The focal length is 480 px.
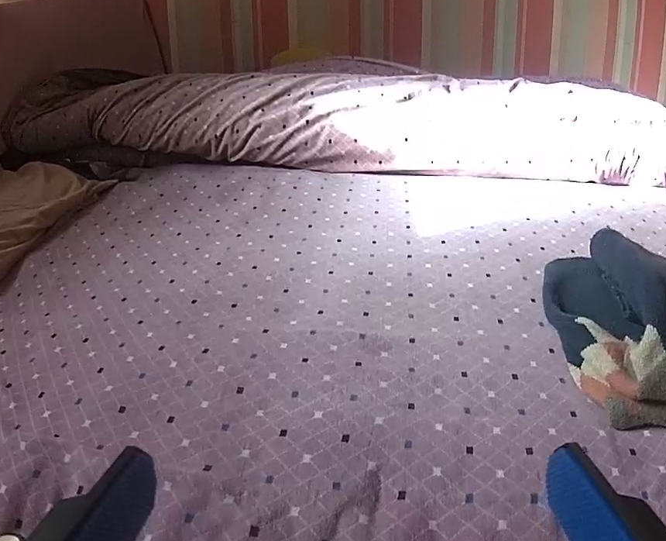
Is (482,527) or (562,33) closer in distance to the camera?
(482,527)

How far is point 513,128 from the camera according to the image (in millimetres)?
963

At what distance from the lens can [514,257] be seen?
656mm

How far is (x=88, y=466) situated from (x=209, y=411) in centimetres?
12.3

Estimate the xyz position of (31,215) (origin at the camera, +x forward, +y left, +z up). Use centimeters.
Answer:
(77.1, 57.1, 11.5)

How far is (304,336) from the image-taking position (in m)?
0.507

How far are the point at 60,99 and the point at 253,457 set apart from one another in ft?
3.845

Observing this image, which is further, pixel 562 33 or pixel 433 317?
pixel 562 33

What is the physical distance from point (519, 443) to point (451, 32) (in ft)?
5.662

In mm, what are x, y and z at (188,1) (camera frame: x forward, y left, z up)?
(1717, 609, 1137)

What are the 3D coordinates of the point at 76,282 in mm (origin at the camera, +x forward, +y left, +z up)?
(637, 381, -12)

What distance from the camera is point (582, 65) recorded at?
163.2 centimetres

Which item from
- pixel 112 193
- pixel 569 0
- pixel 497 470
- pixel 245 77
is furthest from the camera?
pixel 569 0

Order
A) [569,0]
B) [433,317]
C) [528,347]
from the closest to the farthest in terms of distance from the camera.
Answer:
1. [528,347]
2. [433,317]
3. [569,0]

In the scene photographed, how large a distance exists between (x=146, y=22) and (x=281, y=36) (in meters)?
0.590

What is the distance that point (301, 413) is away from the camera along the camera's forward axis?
15.97 inches

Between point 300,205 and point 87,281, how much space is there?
384 millimetres

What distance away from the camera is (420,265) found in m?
0.644

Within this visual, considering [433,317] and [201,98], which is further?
[201,98]

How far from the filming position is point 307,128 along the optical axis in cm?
96.9

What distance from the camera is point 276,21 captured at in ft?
5.701

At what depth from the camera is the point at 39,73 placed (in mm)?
1122

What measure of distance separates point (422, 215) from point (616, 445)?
51.5 cm
